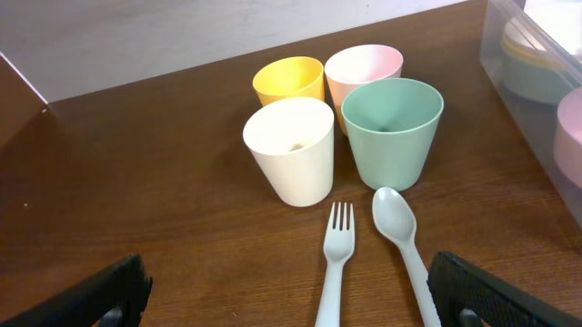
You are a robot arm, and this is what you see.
* **side offset from the fingertips to the fork:** Right 4 centimeters.
* **L/R of the container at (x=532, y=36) w.r.t. gripper:** Right.
* **tool tip to the container along axis:** 19 centimeters.
* **fingertip distance (the yellow bowl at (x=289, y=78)):** 28 centimeters.
